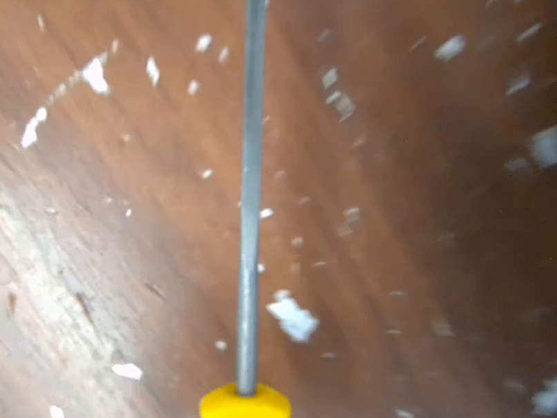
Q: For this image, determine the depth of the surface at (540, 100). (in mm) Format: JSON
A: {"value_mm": 155}
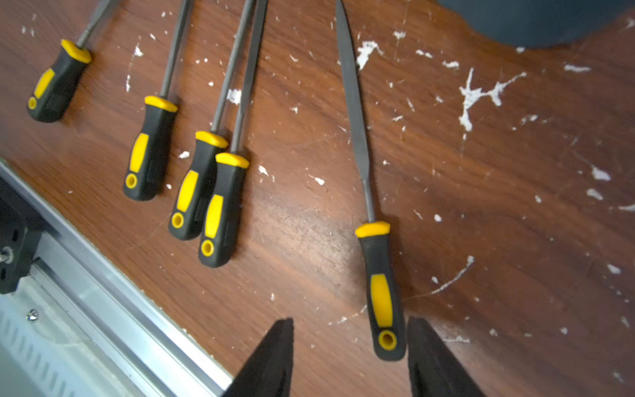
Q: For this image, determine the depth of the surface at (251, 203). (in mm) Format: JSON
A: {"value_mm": 159}
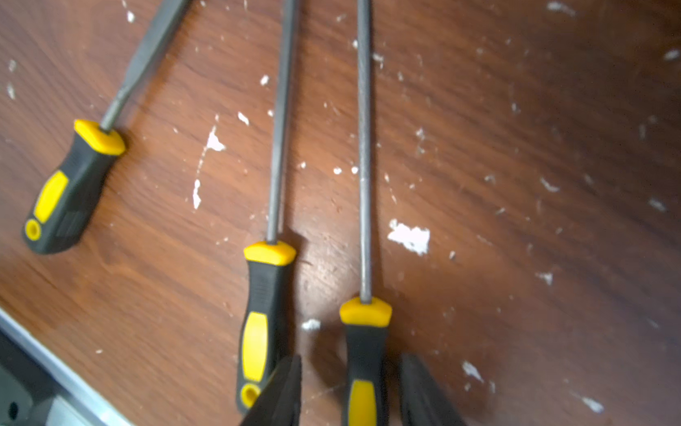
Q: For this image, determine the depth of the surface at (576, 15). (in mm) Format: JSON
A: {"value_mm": 83}
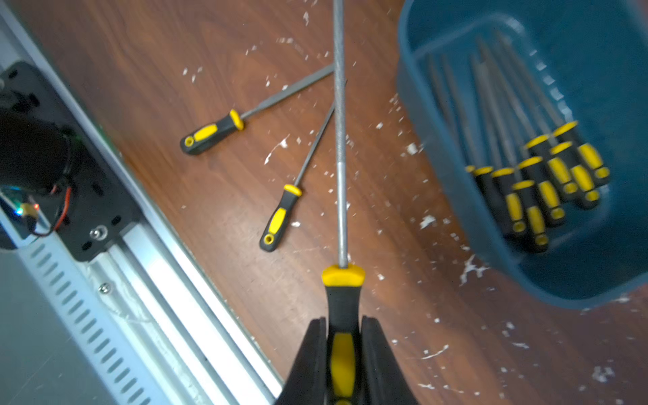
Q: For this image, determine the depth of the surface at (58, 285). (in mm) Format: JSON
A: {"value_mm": 225}
